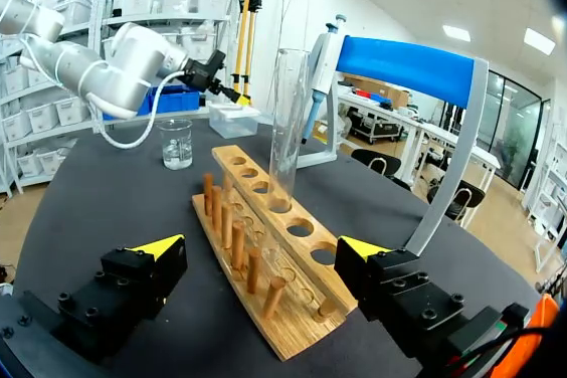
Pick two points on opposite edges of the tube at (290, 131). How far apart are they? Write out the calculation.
True size ≈ 2.1 cm
Endpoints: (273, 130), (302, 132)
Apparent size = √((302 - 273)² + (132 - 130)²) = 29 px
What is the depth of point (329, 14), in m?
2.492
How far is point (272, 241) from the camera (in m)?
0.223
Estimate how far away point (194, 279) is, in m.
0.188
